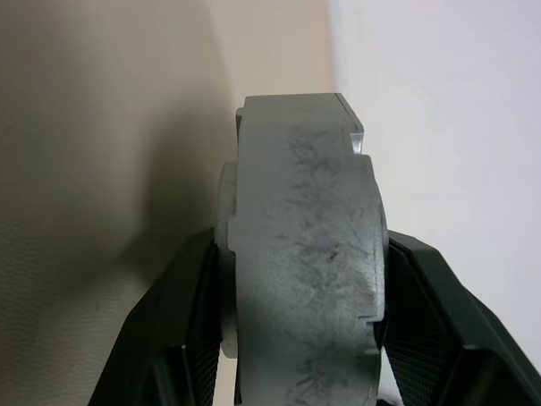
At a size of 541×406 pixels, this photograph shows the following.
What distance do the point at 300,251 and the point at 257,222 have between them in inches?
0.41

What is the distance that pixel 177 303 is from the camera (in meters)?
0.065

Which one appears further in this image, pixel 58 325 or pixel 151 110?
pixel 151 110

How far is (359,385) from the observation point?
71 mm

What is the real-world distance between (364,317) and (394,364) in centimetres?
2.2

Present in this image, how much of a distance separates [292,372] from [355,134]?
55mm

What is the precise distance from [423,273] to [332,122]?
41 millimetres

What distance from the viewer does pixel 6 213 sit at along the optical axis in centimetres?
6.9

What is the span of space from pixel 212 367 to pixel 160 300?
0.075 feet

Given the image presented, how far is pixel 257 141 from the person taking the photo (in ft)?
0.272

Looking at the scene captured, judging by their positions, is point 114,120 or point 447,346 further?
point 114,120

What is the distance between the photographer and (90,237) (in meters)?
0.084

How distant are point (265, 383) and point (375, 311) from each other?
27mm

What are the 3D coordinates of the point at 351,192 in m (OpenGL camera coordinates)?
(0.017, 0.002, -0.075)

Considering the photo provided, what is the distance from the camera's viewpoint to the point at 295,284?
0.227ft

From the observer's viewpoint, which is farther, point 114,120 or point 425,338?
point 114,120

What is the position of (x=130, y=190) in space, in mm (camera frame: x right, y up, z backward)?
(-39, 4, -98)

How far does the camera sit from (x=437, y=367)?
0.064m

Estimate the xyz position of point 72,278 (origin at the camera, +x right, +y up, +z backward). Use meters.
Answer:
(-0.045, -0.017, -0.079)

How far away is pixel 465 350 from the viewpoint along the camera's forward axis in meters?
0.058

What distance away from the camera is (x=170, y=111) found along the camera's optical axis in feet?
0.386
